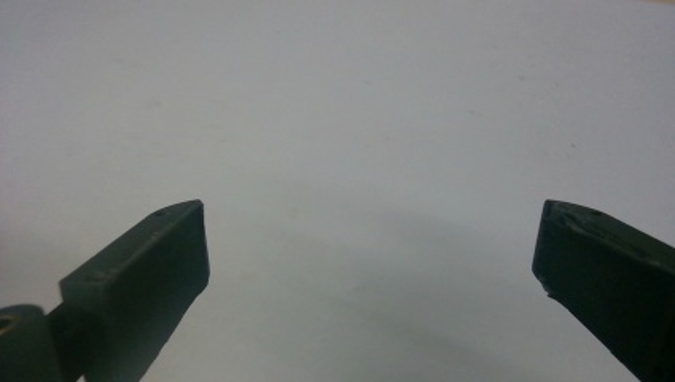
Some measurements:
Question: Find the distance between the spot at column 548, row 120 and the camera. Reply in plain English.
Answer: It's 22.4 centimetres away.

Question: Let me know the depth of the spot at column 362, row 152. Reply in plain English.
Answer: Roughly 22.3 centimetres.

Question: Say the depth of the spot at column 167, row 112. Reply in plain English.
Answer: I'd estimate 26.2 centimetres.

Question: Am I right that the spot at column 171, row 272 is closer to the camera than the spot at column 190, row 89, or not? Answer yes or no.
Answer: Yes.

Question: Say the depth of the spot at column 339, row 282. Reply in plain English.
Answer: Close to 17.8 centimetres.

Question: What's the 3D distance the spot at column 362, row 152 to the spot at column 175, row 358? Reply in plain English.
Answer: ~15.2 centimetres

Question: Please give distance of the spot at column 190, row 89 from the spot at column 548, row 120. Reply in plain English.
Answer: approx 26.1 centimetres

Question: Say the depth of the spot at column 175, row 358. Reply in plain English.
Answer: Approximately 16.4 centimetres.

